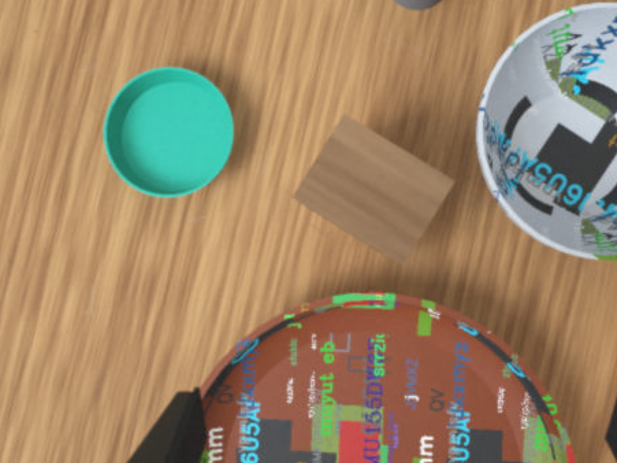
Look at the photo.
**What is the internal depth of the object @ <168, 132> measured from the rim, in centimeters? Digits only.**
0.8

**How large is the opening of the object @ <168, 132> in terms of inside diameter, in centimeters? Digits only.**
4.8

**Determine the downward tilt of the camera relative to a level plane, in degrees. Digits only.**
83

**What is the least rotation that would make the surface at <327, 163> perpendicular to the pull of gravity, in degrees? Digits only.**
0

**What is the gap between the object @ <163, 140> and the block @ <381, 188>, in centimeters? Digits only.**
3.5

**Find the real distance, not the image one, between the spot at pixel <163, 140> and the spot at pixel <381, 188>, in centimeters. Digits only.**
9.9

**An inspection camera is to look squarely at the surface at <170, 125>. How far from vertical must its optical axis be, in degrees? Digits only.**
0

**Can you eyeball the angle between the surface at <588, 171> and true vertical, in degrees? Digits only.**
90

